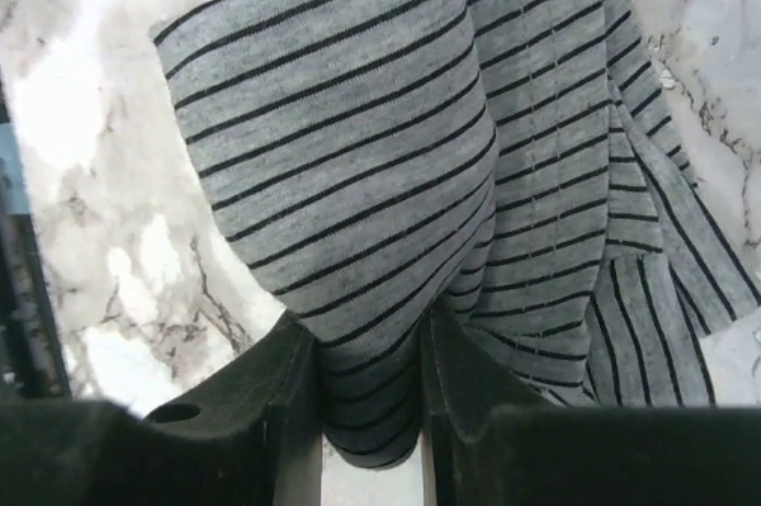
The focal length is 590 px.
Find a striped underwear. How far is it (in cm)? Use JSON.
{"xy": [424, 116], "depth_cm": 10.1}
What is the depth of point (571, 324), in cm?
13.1
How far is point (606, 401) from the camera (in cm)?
13.5
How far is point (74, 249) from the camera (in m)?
0.190
